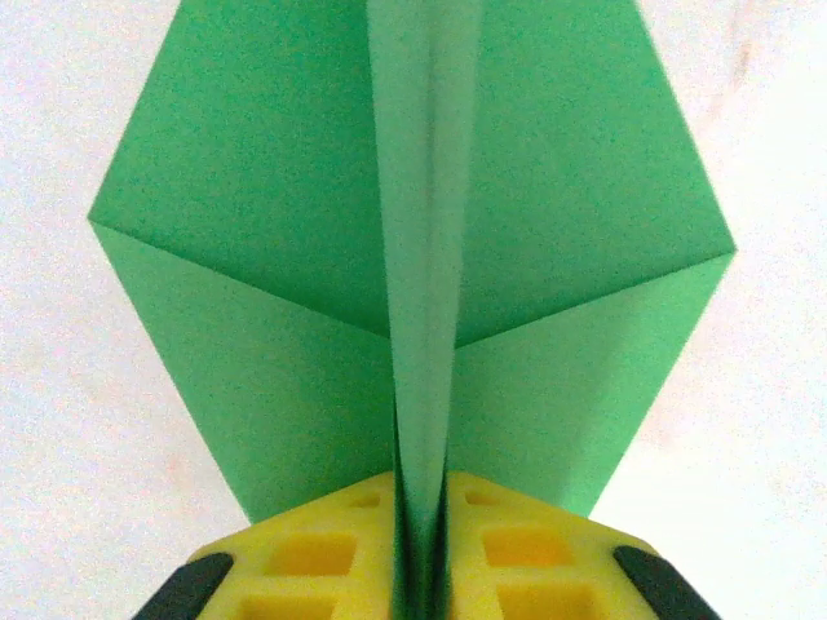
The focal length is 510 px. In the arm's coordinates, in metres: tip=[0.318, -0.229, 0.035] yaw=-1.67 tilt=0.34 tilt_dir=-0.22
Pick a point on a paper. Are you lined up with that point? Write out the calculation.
Paper: at (352, 190)
Spot straight below the gripper: (422, 498)
Gap right in the picture ~ -0.012 m
Gap up in the picture ~ 0.055 m
Picture right, in the arm's axes = (cos(yaw), sin(yaw)) = (cos(-1.67), sin(-1.67)) = (-0.099, -0.995)
Picture up, in the arm's axes = (-sin(yaw), cos(yaw)) = (0.995, -0.099)
Move = gap right * picture right + gap up * picture up = -0.012 * (-0.099, -0.995) + 0.055 * (0.995, -0.099) = (0.056, 0.006) m
Goal = tip + move = (0.318, -0.229) + (0.056, 0.006) = (0.374, -0.223) m
Length of the move = sqrt(0.056**2 + 0.006**2) = 0.056 m
Lined up (within 0.02 m)? 0.056 >= 0.02, so no
